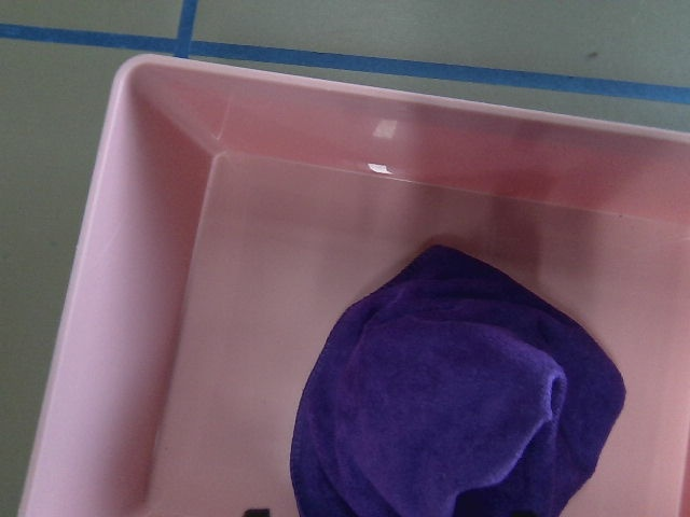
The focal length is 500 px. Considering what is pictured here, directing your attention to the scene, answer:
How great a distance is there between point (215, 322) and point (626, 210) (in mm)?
252

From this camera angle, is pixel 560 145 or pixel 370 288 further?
pixel 370 288

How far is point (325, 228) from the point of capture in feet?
1.005

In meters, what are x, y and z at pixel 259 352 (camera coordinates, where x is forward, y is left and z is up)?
(0.302, 0.053, -0.058)

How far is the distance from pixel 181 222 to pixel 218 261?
34 millimetres

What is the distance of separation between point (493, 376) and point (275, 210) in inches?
6.47

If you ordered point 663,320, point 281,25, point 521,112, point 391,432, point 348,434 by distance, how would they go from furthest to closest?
point 281,25 > point 663,320 > point 348,434 > point 391,432 > point 521,112

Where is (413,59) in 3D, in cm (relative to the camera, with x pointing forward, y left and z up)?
(31.5, -4.2, 12.5)

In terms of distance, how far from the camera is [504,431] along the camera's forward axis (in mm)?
202

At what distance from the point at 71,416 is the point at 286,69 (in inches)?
9.10

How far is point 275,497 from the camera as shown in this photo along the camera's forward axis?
0.966ft

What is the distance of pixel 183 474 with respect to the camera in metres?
0.300

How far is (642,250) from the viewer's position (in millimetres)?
292

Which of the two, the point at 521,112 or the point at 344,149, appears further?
the point at 344,149

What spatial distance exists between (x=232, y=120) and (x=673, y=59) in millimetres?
268

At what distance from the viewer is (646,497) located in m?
0.280

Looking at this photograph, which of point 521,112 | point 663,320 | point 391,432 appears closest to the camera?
point 521,112

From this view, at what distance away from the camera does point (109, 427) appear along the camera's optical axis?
25.1 cm

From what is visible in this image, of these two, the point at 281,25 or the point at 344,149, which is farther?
the point at 281,25

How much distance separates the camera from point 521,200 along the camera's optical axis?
300 millimetres

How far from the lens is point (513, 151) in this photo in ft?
0.776

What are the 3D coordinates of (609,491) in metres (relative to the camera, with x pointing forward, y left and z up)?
(0.281, -0.149, -0.133)

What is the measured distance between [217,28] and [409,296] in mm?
215
